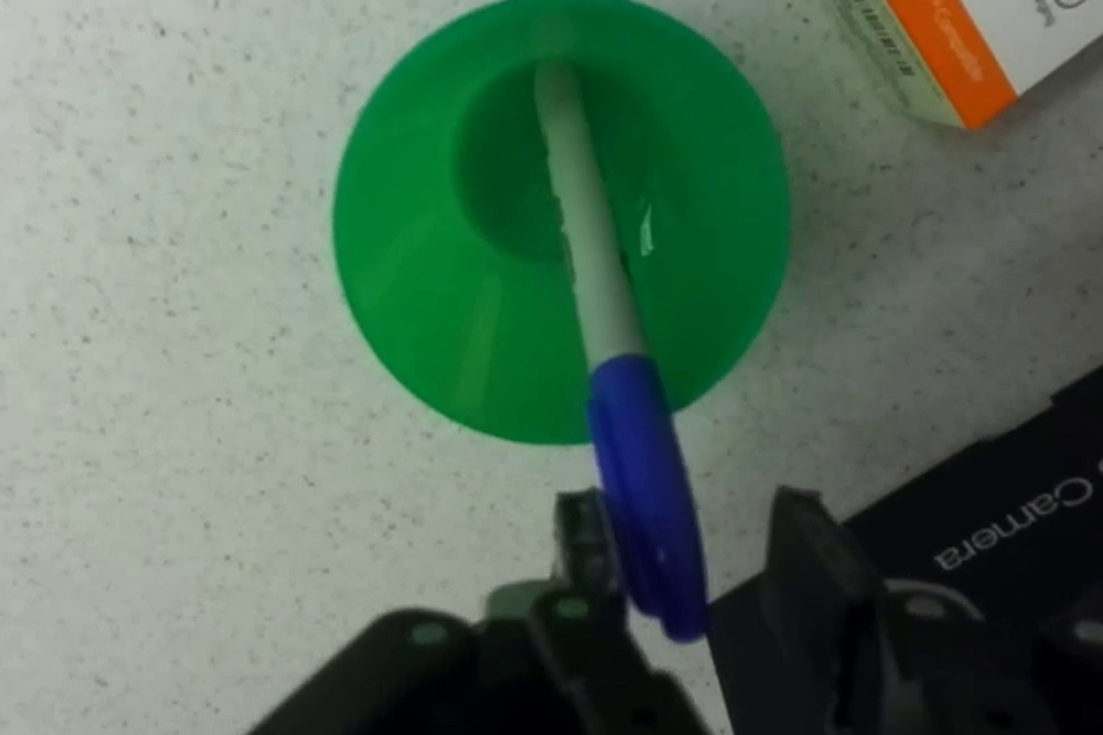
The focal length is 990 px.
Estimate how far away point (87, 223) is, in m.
0.247
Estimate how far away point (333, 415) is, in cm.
26.8
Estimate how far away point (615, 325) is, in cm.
16.4
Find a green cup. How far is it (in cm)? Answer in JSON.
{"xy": [450, 261], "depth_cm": 18.6}
